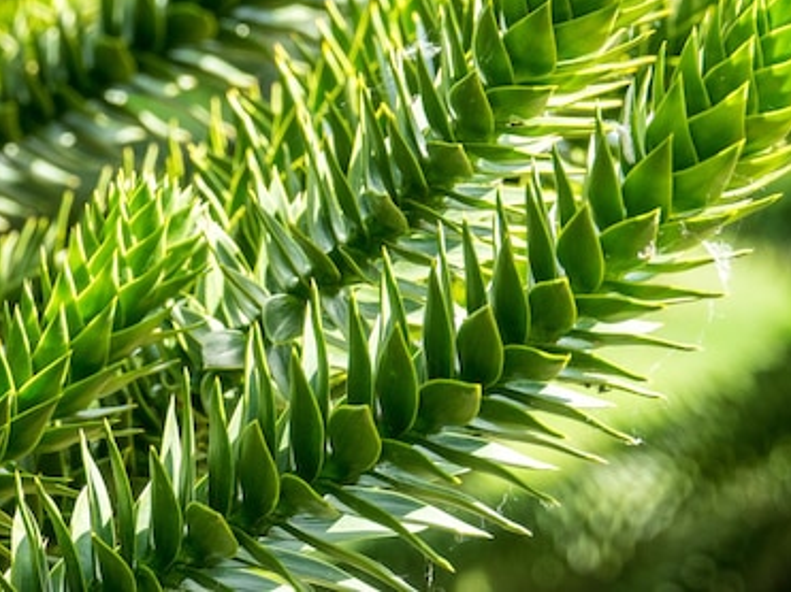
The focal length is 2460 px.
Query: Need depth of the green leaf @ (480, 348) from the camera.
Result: The green leaf @ (480, 348) sits about 80.8 cm away.
